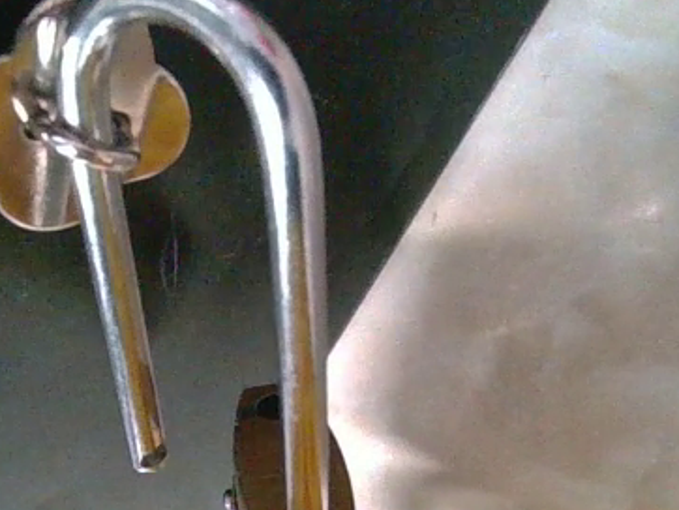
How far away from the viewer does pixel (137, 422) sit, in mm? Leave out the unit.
95
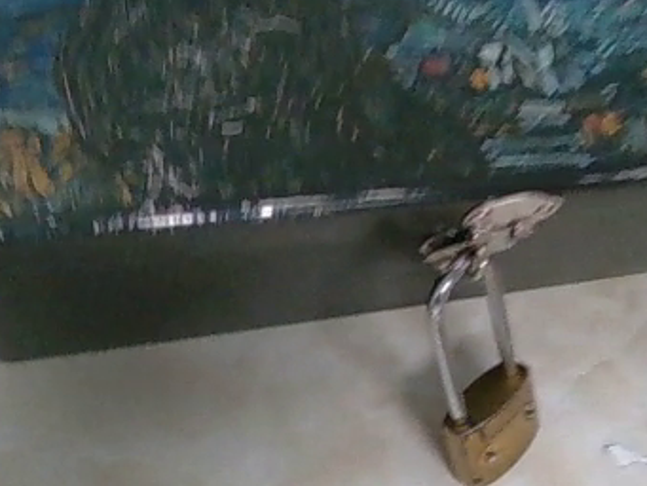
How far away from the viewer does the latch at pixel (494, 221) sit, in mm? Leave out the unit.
162
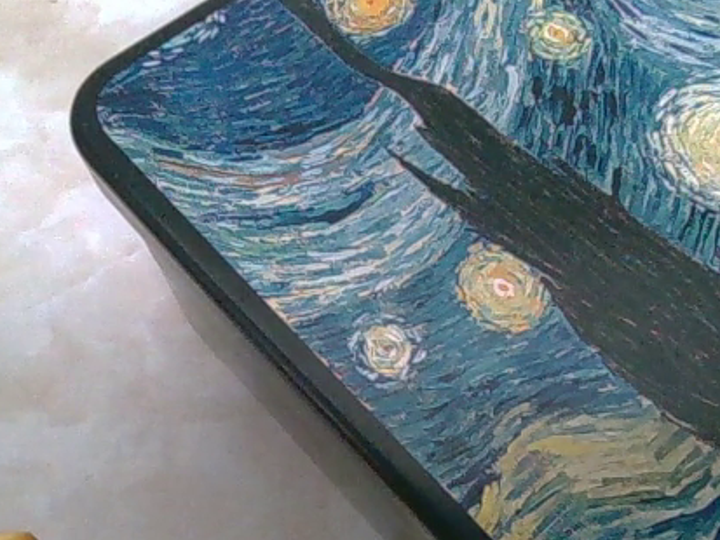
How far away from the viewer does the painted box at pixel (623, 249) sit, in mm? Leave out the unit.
111
